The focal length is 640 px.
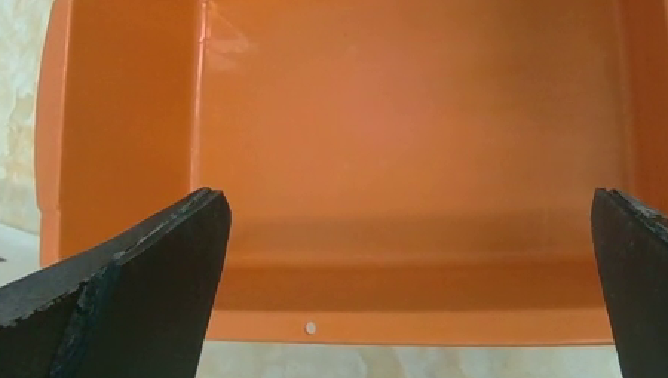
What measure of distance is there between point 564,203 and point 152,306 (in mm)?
305

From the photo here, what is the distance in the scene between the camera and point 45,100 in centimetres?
42.7

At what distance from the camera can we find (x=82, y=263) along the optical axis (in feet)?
0.345

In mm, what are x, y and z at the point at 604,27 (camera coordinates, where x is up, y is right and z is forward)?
(97, 164, 364)

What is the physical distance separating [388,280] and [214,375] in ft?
0.561

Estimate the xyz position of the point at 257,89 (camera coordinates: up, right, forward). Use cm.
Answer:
(7.4, -5.5, 48.1)

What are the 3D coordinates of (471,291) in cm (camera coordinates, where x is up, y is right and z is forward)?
(-5.2, 7.0, 32.6)

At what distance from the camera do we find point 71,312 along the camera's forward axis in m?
0.088

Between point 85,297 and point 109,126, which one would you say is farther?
point 109,126

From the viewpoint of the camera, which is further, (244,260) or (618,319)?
(244,260)

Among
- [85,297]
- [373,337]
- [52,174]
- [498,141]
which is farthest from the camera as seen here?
[52,174]

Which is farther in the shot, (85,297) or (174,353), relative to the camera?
(174,353)

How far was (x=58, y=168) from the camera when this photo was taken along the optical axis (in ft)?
1.370

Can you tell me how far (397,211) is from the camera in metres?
0.419

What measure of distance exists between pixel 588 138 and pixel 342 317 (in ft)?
0.587

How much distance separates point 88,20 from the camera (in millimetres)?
434

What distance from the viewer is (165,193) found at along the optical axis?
48.1cm

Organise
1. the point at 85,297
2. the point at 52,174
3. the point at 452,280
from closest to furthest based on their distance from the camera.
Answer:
the point at 85,297 → the point at 452,280 → the point at 52,174

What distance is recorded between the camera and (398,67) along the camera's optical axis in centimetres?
42.7

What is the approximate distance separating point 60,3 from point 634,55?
0.363 metres

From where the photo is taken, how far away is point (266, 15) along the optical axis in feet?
1.579

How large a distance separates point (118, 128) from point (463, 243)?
0.245 metres

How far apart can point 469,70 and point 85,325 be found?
34.8 cm
